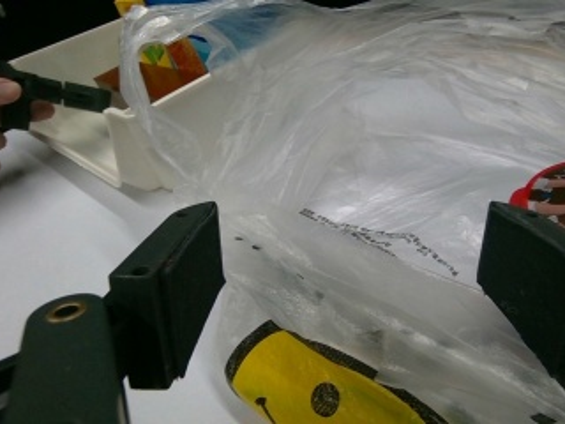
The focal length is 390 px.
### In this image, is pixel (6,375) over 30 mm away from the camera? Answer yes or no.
yes

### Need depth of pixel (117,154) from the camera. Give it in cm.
around 29.4 cm

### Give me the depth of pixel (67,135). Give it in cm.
around 46.0 cm

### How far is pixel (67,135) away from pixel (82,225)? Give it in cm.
around 19.0 cm

